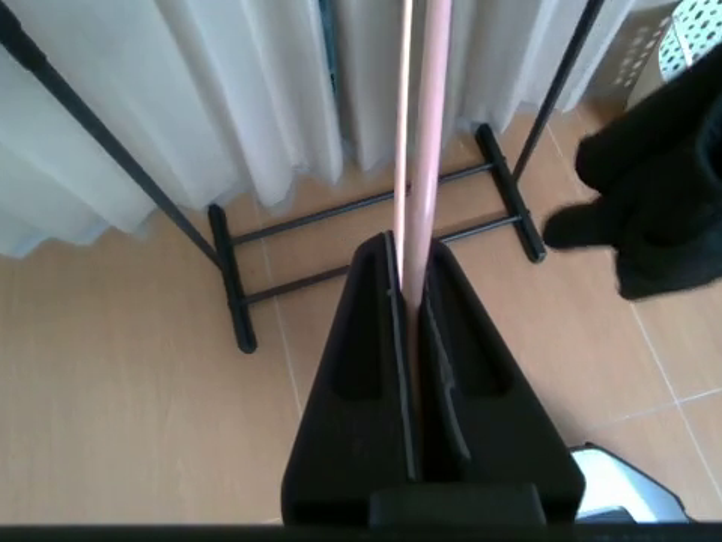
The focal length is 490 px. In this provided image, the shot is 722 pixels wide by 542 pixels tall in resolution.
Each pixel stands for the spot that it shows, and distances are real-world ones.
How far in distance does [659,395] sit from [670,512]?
1.108 ft

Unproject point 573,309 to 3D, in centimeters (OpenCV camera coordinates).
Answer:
(52.1, 9.4, 120.2)

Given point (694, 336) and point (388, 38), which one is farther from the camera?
point (694, 336)

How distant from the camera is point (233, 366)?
1.207m

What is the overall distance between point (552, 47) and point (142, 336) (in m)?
1.233

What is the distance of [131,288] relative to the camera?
129.3 cm

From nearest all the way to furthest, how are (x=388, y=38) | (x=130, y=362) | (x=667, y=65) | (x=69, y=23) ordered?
(x=69, y=23), (x=388, y=38), (x=667, y=65), (x=130, y=362)

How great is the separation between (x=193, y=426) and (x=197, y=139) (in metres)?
0.666

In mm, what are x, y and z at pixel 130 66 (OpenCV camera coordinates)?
(-397, -350, 844)

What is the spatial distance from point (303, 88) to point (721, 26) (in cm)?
104.0

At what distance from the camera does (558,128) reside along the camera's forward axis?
136.9 cm

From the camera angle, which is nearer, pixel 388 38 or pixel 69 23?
pixel 69 23

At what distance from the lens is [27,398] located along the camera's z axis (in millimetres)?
1209

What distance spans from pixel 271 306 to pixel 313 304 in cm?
10.8

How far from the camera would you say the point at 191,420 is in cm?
117.0

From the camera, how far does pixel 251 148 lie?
107.1cm

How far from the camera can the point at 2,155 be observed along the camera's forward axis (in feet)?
3.179

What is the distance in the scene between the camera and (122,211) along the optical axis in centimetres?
125.1

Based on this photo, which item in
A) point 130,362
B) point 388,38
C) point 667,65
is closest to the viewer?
point 388,38

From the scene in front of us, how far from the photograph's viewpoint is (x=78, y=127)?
0.969 m

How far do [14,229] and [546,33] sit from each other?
4.562 ft

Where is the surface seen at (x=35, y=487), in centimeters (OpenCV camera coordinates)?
(-75.8, 50.3, 113.8)

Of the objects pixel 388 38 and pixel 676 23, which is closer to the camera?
pixel 388 38
